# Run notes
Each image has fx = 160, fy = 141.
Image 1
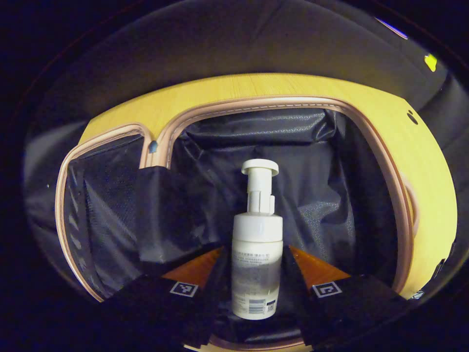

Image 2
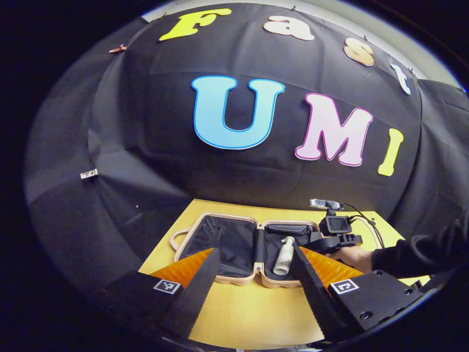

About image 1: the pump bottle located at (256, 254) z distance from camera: 99 mm
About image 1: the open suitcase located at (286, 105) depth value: 147 mm
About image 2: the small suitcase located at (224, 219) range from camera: 575 mm
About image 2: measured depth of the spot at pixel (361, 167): 557 mm
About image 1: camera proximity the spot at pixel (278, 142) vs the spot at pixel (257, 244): the spot at pixel (257, 244)
